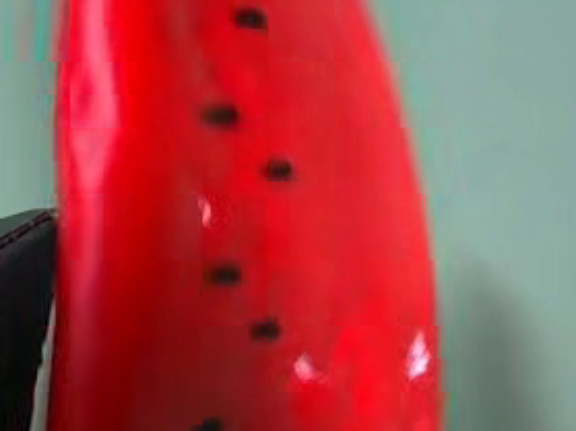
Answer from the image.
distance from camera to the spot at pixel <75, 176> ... 0.100 m.
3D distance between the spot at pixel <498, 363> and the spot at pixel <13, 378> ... 0.082 m.
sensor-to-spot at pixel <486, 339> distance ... 0.137 m.
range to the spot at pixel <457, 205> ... 0.139 m.
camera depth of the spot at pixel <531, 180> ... 0.138 m.
